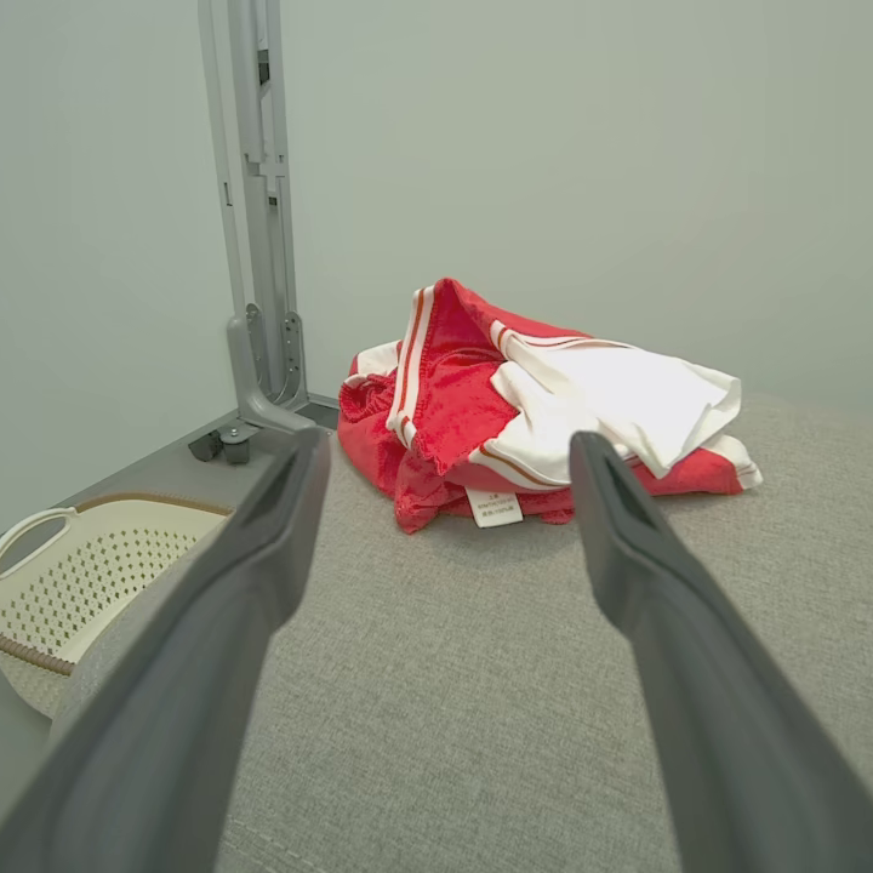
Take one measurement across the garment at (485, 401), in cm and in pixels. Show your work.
True size ≈ 27.1 cm
Opposite edges: (340, 410), (740, 387)
Apparent size = √((740 − 340)² + (410 − 387)²) = 401 px
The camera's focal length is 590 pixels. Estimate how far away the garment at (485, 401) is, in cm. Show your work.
Depth = focal length × true size / apparent size = 590 × 27.1 / 401 = 39.9 cm
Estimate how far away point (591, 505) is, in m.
0.092
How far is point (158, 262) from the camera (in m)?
0.861
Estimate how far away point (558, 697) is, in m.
0.251
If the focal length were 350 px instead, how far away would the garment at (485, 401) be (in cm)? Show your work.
Depth = focal length × true size / apparent size = 350 × 27.1 / 401 = 23.7 cm
